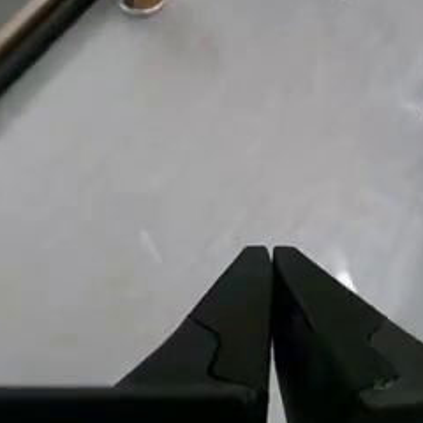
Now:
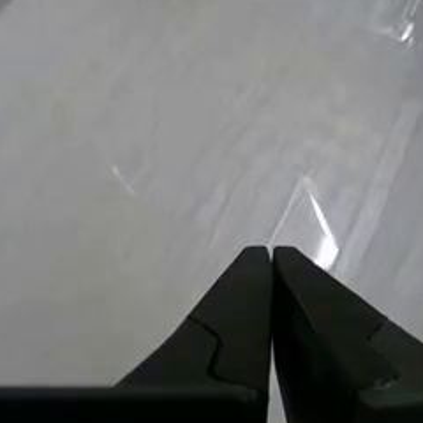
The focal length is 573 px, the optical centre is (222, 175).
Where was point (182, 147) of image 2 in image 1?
[204, 189]
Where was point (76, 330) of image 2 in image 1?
[108, 341]
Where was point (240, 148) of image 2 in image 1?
[255, 192]
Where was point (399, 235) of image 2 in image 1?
[394, 269]
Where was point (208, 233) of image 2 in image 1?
[225, 263]
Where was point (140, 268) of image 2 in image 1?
[165, 291]
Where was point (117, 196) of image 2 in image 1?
[147, 229]
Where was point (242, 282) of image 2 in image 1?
on the gripper
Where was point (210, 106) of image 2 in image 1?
[230, 156]
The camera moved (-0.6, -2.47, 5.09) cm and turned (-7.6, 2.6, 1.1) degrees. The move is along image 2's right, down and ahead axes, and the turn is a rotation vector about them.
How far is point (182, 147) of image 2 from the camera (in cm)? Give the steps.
In image 1: (204, 189)
Lens distortion: small
Corrected for the turn = (204, 189) rotated by (7.6, -2.6, -1.1) degrees = (177, 113)
Disparity in y = 113 − 147 = -34 px
Pixels from centre = 113 − 175 = -62 px
Depth = (focal length × move down − pixels from centre × move ahead) / disparity = (573 × (-2.47) − (-62) × 5.09) / (-34) = (-1415.31 − (-315.58)) / (-34) = -1099.73 / (-34) = 32.3 cm
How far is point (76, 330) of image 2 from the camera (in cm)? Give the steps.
In image 1: (108, 341)
Lens distortion: small
Corrected for the turn = (108, 341) rotated by (7.6, -2.6, -1.1) degrees = (87, 265)
Disparity in y = 265 − 330 = -65 px
Pixels from centre = 265 − 175 = 90 px
Depth = (focal length × move down − pixels from centre × move ahead) / disparity = (573 × (-2.47) − 90 × 5.09) / (-65) = (-1415.31 − 458.1) / (-65) = -1873.41 / (-65) = 28.8 cm
